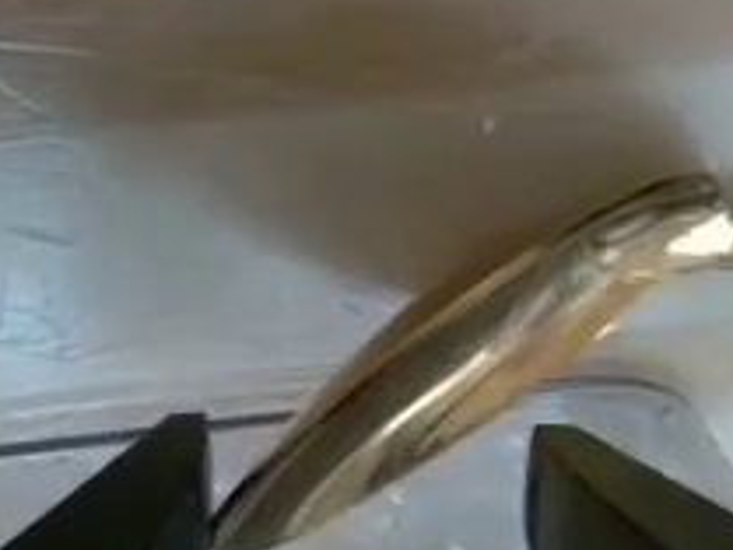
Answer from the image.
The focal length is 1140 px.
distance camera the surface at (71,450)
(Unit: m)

0.132 m

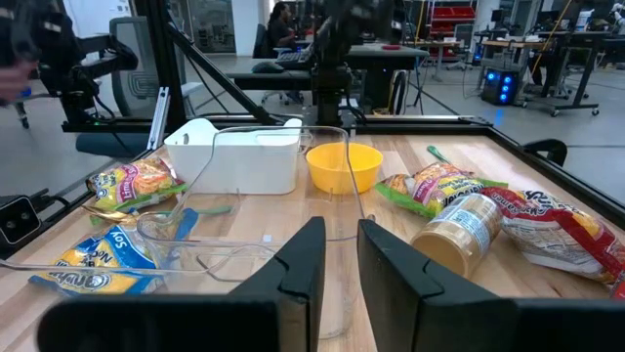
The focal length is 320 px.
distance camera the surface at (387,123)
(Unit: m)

0.785 m

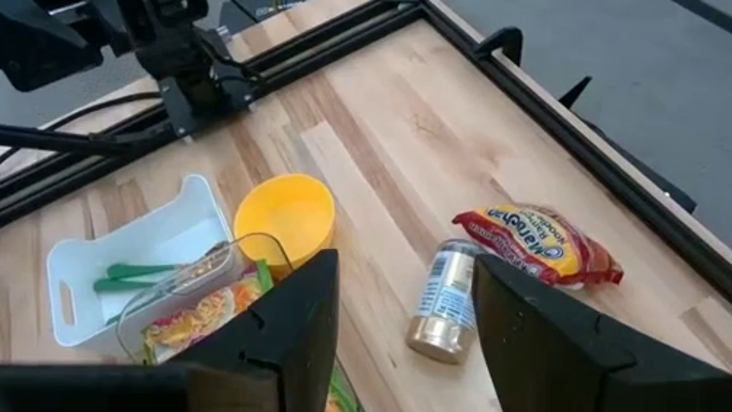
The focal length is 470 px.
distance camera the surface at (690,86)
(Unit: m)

1.649 m

